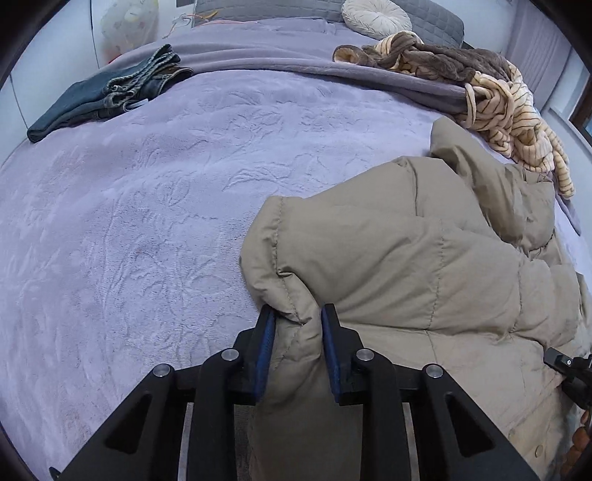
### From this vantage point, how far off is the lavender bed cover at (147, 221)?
13.1 cm

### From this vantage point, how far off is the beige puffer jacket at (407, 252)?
11.3 cm

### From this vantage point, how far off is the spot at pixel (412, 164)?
15.4 cm

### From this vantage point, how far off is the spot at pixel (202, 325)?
11.2 cm

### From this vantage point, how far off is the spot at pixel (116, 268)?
11.1 cm

